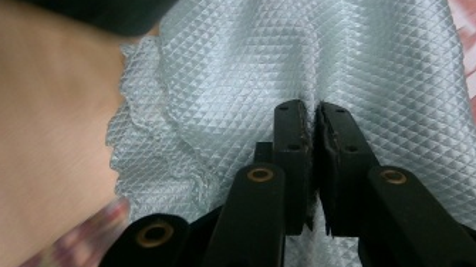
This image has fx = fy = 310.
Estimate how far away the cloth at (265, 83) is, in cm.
10.2
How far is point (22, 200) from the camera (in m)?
0.111
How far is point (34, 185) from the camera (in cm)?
11.2
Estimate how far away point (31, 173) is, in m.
0.113
